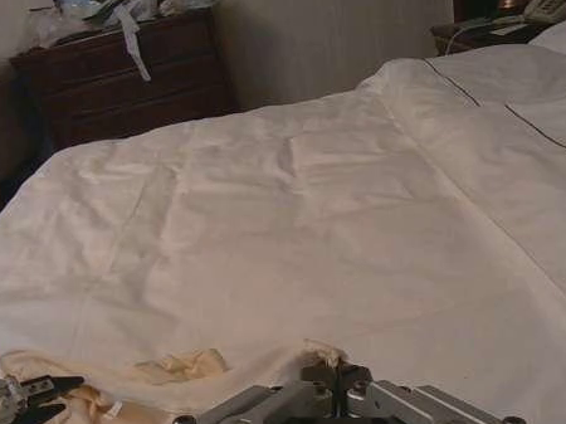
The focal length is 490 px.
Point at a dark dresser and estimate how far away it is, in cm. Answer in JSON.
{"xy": [91, 93], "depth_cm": 290.5}
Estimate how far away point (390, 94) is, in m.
1.426
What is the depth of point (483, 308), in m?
0.573
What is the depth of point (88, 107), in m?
2.945
